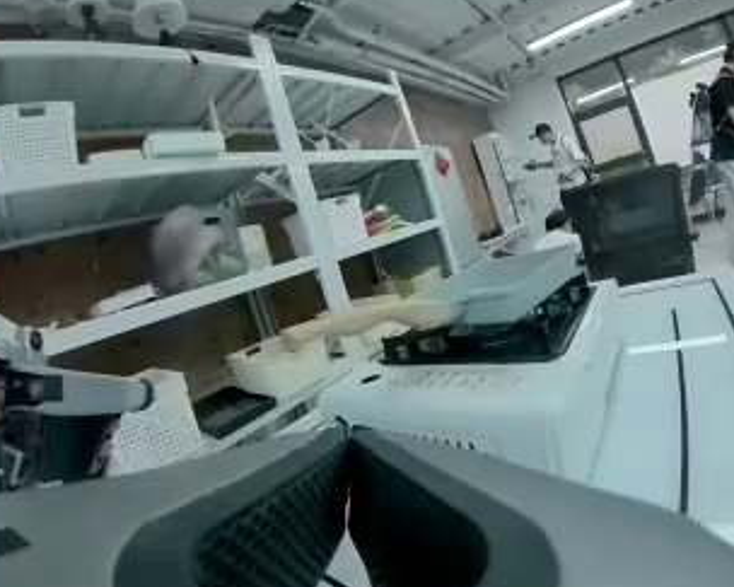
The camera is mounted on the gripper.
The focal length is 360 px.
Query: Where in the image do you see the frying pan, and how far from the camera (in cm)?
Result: (508, 291), 33.1 centimetres
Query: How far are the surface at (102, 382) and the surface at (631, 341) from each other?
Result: around 56.9 centimetres
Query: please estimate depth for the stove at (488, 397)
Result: around 27.0 centimetres
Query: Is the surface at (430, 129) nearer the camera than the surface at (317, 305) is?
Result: no
